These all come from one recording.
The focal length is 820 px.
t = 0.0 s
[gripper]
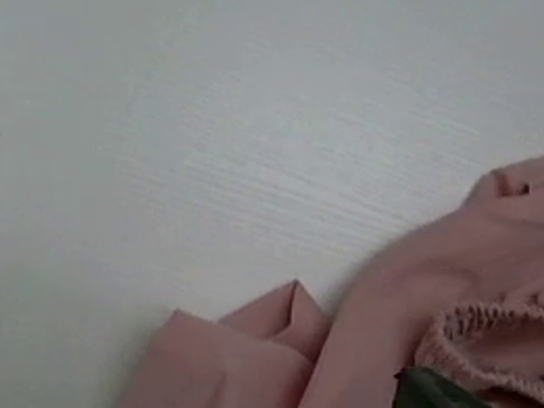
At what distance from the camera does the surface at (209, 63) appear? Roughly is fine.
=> 43 cm.
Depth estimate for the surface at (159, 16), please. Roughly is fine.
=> 43 cm.
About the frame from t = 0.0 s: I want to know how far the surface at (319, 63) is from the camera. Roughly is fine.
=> 44 cm.
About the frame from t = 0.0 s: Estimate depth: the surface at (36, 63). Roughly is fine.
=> 42 cm.
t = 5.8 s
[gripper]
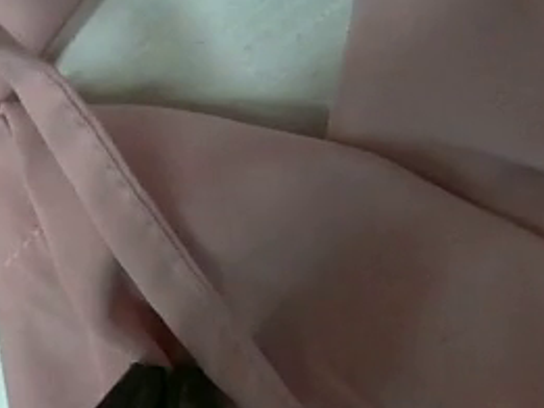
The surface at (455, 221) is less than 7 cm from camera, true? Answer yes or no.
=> No.
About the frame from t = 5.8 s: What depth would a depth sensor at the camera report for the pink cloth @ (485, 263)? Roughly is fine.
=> 14 cm.
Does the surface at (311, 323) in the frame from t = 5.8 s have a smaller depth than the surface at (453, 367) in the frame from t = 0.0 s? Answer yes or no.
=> Yes.
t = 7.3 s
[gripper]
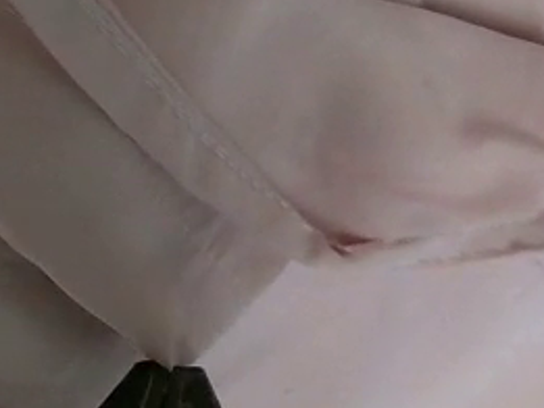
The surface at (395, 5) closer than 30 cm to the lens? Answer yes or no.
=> Yes.
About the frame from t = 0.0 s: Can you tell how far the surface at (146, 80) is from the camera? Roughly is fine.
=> 42 cm.
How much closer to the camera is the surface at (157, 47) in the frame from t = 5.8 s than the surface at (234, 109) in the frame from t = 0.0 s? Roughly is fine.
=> 28 cm.
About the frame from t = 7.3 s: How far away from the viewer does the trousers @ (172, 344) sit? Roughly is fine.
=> 14 cm.
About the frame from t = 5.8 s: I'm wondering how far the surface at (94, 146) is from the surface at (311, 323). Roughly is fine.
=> 5 cm.
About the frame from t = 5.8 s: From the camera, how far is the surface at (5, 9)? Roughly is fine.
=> 14 cm.
